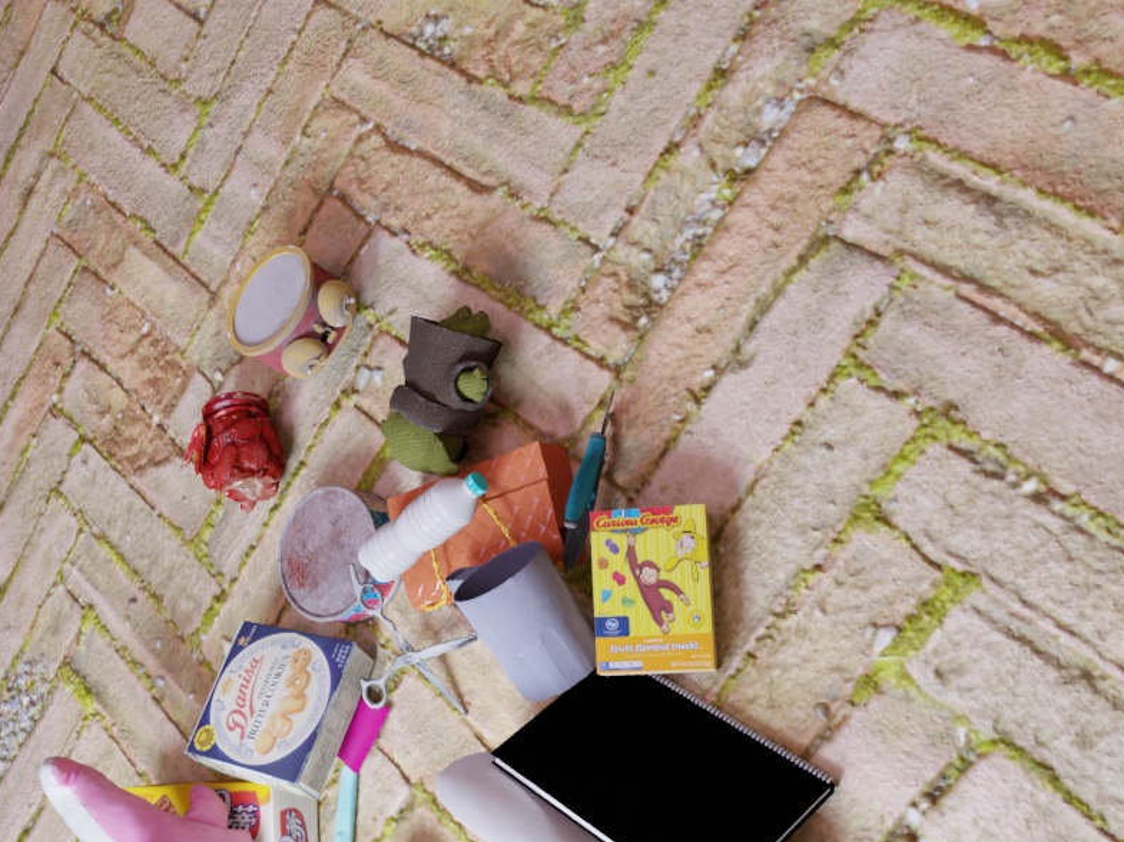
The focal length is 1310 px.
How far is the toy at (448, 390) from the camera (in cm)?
117.9
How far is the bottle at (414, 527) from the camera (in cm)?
112.1
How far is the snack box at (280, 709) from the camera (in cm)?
124.5
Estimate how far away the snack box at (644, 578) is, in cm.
102.4
